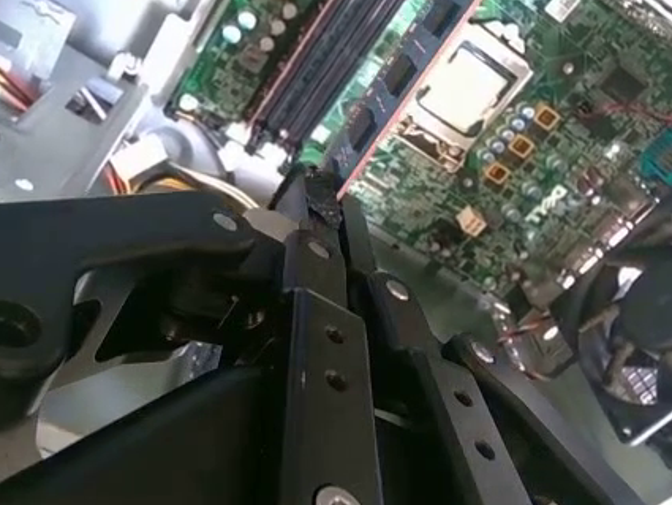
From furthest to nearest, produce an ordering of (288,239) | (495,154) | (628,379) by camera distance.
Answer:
(495,154) → (628,379) → (288,239)

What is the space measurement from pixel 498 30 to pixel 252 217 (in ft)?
0.719

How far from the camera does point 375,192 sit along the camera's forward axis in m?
0.345

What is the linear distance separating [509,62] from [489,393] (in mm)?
235

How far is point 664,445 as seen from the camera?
0.865 feet

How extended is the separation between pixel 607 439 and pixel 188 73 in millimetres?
262

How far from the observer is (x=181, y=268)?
10.1 cm

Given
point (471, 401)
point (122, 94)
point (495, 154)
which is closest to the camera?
point (471, 401)

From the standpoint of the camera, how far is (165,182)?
0.334 meters

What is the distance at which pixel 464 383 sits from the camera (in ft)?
0.321

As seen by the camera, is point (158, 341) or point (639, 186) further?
point (639, 186)

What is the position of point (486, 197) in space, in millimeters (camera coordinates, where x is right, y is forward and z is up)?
(83, 352, 31)

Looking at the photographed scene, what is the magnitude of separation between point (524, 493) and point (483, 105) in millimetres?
263

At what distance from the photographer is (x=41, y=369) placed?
66 millimetres

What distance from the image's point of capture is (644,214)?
1.057ft

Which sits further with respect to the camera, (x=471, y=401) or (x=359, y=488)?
(x=471, y=401)

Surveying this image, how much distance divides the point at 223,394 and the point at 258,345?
0.076ft

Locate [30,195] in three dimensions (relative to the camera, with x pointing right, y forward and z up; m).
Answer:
(-0.100, 0.199, 0.019)

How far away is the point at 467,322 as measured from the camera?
37.6cm

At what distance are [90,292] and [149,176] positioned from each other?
25.5 cm

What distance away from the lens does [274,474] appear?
6.6 cm

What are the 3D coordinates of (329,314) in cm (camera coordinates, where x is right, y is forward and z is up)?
(-0.1, 9.8, -1.0)

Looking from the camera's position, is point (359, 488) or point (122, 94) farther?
point (122, 94)
